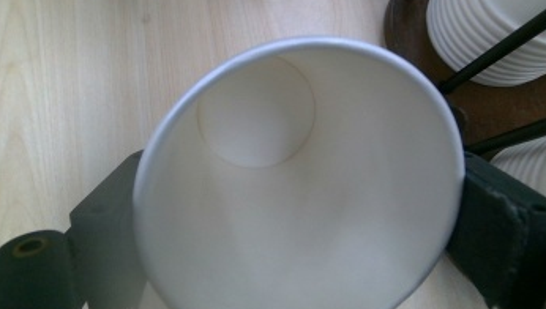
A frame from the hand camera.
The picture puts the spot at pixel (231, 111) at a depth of 14.4 cm.
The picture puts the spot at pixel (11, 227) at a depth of 17.8 cm.
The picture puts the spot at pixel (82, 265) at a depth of 6.4 cm.
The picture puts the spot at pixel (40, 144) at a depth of 18.7 cm.
